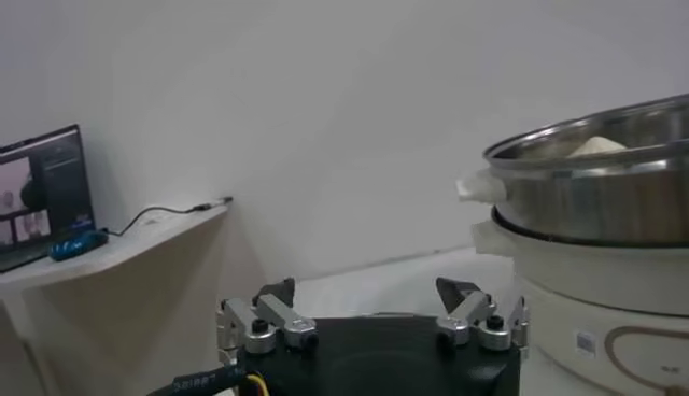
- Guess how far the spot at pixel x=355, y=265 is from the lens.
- The distance from the camera to the spot at pixel x=355, y=265 is 76.6 centimetres.
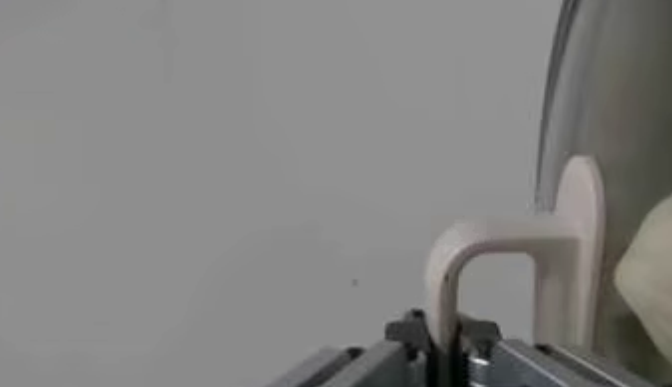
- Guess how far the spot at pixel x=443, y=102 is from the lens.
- The distance from the camera to the spot at pixel x=443, y=102 is 48.9 centimetres.
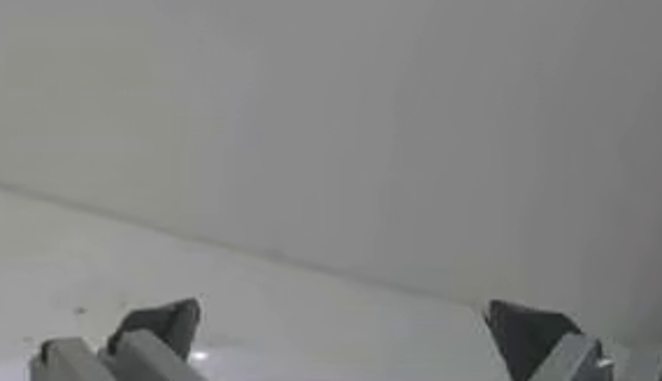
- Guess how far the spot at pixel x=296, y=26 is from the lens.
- The distance from the camera to the spot at pixel x=296, y=26 is 54.4 centimetres.
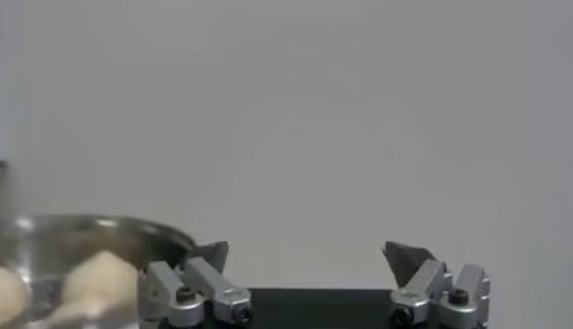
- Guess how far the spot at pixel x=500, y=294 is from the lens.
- The distance from the camera to the spot at pixel x=500, y=294 is 48.1 centimetres.
